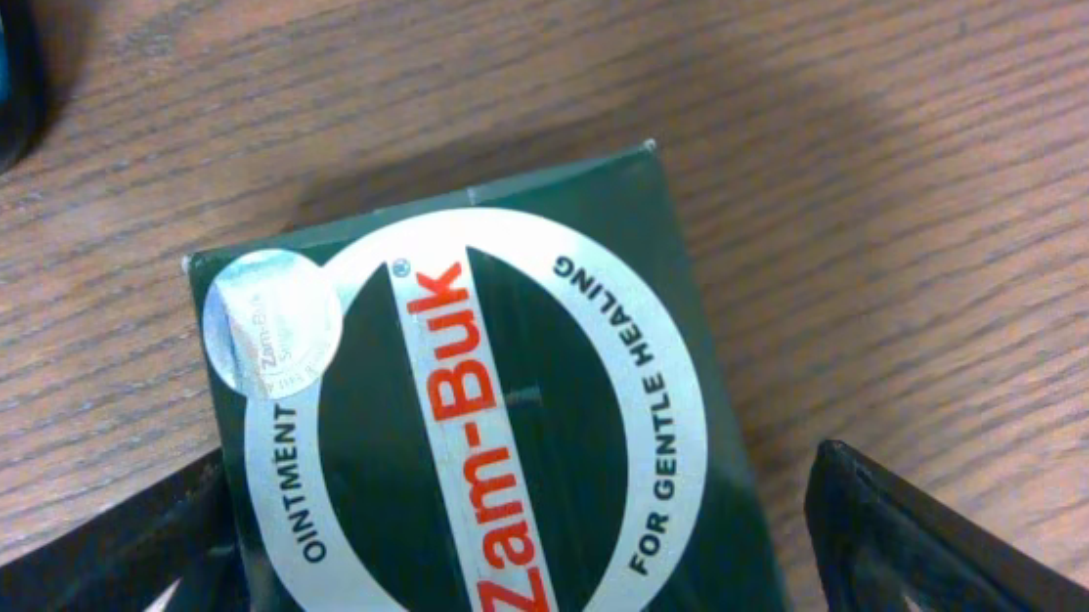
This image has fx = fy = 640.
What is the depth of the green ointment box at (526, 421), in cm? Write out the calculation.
Actual size: about 5.9 cm
Endpoints: (233, 492), (717, 376)
Size in pixels = sqrt((717 - 233)^2 + (492 - 376)^2) = 498 px
Depth = focal length * actual size / size in pixels = 640 * 5.9 / 498 = 7.6 cm
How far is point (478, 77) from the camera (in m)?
0.11
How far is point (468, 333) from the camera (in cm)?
7.5
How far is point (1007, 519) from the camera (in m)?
0.10
